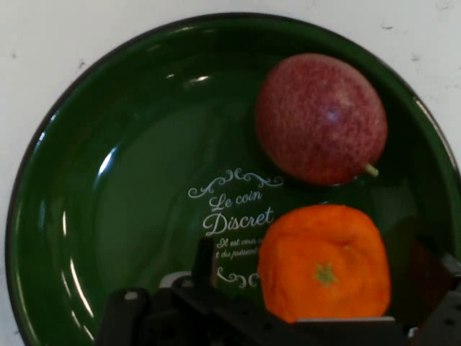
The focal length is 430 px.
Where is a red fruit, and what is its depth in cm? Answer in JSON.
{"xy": [321, 119], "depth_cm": 19.1}
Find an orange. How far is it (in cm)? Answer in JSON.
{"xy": [324, 264], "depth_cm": 18.3}
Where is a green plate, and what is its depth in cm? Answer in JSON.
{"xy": [129, 181], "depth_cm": 25.1}
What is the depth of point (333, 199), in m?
0.236
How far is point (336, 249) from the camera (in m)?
0.184
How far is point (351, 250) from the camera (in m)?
0.184
